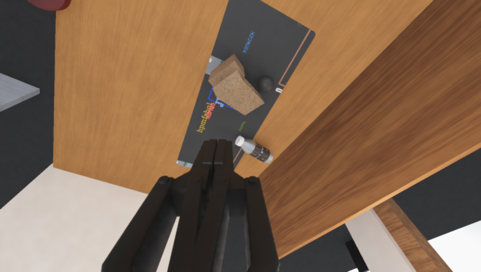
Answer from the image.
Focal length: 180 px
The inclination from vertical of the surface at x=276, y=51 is 90°.
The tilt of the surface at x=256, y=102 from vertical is 53°.
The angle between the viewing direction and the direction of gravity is 37°.
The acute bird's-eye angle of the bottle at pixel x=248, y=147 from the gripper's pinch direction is 36°.
